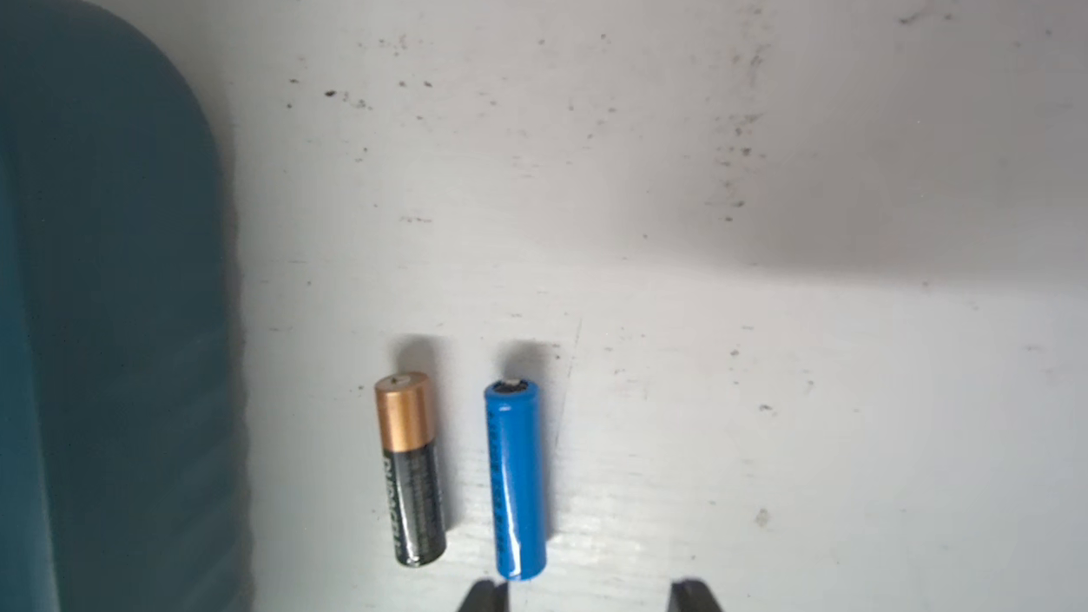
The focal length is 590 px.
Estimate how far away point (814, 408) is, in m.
0.146
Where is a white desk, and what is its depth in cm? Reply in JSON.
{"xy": [914, 396], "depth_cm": 14.2}
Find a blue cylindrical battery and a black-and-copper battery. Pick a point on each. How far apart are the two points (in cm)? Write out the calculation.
Blue cylindrical battery: pixel (517, 480), depth: about 14.8 cm
Black-and-copper battery: pixel (412, 471), depth: about 15.2 cm
Offset in the image plane: about 2.8 cm
Depth offset = 15.2 - 14.8 = 0.4 cm
Distance = sqrt(offset in the image plane^2 + depth offset^2) = sqrt(2.8^2 + 0.4^2) = 2.8 cm
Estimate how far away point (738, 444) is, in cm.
15.0
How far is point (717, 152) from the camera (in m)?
0.138
